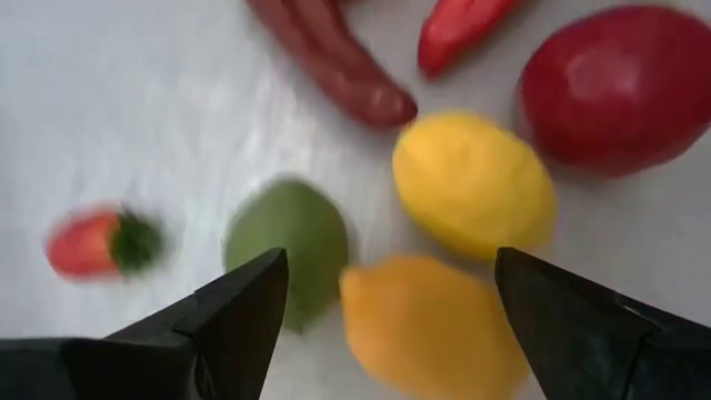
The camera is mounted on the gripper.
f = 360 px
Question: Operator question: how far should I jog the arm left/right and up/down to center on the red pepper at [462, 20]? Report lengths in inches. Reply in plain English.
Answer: Move the gripper 1.5 in to the right and 3.1 in up.

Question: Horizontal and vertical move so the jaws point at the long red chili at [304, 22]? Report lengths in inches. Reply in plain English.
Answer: You'd go 1.3 in to the left and 3.0 in up.

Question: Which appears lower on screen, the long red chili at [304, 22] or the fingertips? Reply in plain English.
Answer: The fingertips are lower in the image.

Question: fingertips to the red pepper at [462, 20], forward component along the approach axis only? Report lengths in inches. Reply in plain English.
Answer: The red pepper at [462, 20]: 3.4 in.

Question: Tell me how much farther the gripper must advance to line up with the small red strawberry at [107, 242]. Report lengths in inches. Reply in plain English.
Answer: Something like 1.2 in.

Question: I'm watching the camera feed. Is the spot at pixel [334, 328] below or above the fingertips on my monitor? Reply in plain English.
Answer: In the image, the spot at pixel [334, 328] is below the fingertips.

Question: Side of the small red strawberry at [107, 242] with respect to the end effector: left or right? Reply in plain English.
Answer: That's left.

